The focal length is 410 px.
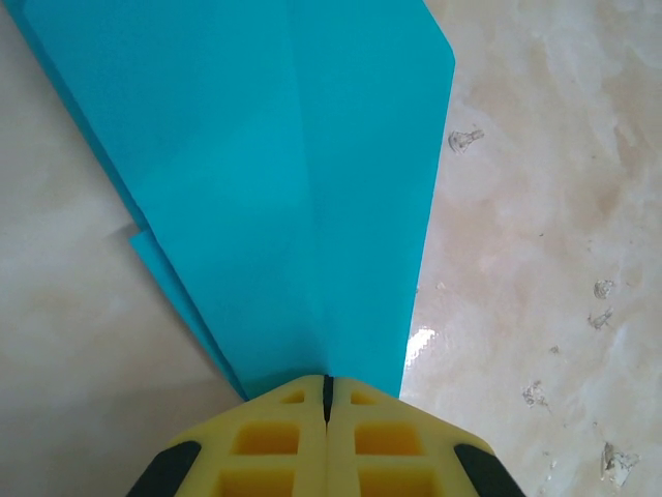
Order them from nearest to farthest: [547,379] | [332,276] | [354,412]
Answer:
[354,412] → [332,276] → [547,379]

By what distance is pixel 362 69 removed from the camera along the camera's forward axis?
10.4 centimetres

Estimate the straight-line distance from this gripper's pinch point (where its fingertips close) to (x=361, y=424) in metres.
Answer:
0.025

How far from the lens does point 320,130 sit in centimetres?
9.7

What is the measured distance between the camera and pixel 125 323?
0.084m

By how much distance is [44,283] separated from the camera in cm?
7.9

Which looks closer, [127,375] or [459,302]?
[127,375]

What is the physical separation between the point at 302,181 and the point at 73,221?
0.159 ft

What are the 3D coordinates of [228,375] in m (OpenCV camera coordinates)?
(-0.021, 0.027, 0.089)

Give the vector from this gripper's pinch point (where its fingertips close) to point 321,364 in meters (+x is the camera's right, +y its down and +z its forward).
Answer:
(-0.002, -0.008, 0.000)

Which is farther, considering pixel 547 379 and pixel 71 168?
pixel 547 379

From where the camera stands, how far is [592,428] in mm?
128

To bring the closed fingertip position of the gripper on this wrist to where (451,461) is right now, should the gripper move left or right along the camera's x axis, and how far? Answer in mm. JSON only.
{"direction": "right", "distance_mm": 18}

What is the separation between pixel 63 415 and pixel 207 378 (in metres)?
0.027

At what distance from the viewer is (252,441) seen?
0.233 feet

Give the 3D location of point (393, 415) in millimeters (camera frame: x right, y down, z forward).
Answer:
(12, 29, 72)

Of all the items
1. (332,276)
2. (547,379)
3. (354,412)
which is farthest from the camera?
(547,379)

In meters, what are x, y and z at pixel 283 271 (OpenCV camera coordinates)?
(-0.009, 0.004, 0.091)

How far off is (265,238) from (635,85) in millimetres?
163

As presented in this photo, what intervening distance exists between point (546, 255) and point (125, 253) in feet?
0.397

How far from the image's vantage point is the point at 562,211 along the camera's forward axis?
0.440ft

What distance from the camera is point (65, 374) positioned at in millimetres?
79

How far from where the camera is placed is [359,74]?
0.103 meters

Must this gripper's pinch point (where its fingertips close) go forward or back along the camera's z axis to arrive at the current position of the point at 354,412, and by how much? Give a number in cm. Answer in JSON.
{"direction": "back", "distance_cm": 2.0}

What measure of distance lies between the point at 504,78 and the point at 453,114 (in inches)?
1.06
